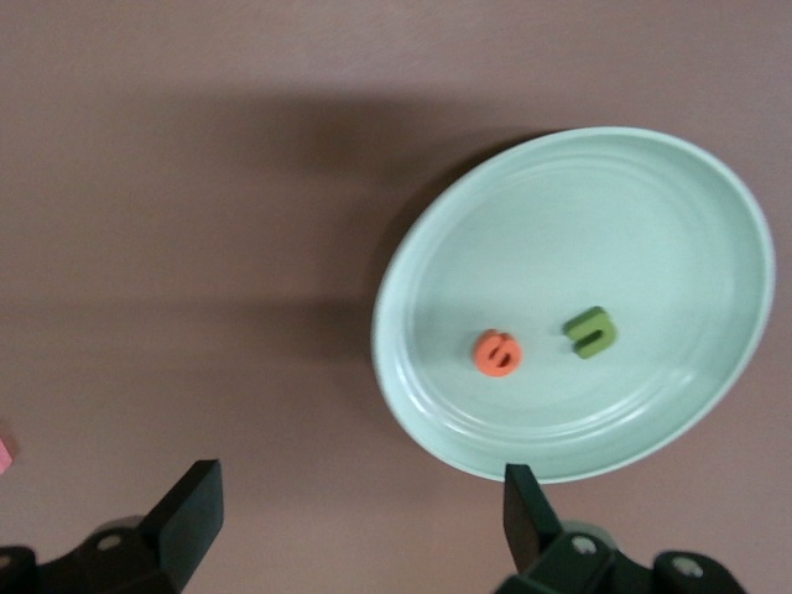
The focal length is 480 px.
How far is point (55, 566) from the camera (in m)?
0.105
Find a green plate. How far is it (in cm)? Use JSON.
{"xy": [625, 222], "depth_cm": 23.8}
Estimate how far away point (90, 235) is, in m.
0.231
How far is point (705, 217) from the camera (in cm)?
23.2
